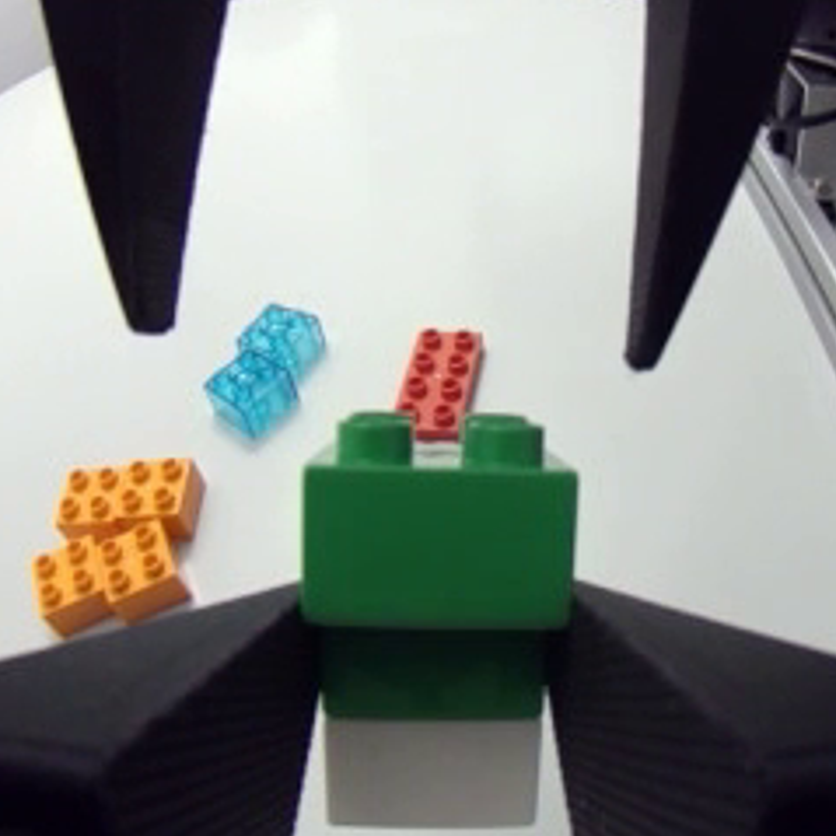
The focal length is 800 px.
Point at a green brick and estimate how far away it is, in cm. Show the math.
Position in the image: (438, 526)
Edge pixels: (307, 518), (576, 526)
Span in pixels = √((576 − 307)² + (526 − 518)²) = 269 px
True span ≈ 3.2 cm
Distance = focal length × true span / span in pixels = 800 × 3.2 / 269 = 9.5 cm
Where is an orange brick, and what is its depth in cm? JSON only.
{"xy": [127, 494], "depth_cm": 32.5}
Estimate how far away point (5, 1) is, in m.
1.014
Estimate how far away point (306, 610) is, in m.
0.093
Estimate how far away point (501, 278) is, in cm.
42.5
